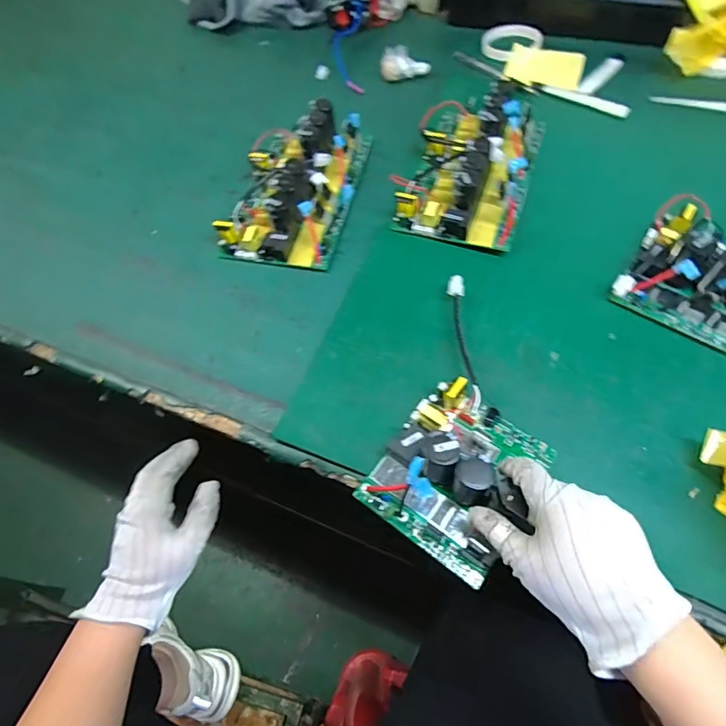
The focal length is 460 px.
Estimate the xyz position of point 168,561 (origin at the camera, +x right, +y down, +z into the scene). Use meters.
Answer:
(-0.164, 0.168, 0.386)

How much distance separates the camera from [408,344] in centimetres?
47.8

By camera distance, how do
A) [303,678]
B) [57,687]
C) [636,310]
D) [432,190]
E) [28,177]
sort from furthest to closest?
1. [303,678]
2. [28,177]
3. [432,190]
4. [636,310]
5. [57,687]

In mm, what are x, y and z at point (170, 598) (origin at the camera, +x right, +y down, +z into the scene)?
(-163, 199, 387)

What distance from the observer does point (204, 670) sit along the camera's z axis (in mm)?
696

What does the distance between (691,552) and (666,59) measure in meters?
0.699

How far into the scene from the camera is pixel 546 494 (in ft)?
1.000

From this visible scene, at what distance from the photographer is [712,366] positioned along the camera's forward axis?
440 millimetres

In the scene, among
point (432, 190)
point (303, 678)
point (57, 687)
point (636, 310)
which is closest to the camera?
point (57, 687)

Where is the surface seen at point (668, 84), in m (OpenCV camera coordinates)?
(0.436, -0.397, 0.653)

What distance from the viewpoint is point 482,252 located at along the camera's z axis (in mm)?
531

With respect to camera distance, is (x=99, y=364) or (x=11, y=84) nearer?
(x=99, y=364)

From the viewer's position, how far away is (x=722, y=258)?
1.440 ft

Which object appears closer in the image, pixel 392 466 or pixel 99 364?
pixel 392 466

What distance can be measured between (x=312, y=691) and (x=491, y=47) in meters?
1.238

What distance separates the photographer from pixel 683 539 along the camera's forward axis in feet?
1.206

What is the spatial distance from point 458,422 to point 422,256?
0.673 feet

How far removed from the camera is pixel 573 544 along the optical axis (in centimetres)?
28.1

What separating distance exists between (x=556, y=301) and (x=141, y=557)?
46.6cm

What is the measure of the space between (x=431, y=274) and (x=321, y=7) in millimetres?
592

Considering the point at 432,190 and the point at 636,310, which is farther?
the point at 432,190

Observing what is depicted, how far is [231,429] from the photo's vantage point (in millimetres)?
444

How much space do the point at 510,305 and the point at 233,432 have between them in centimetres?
31.6
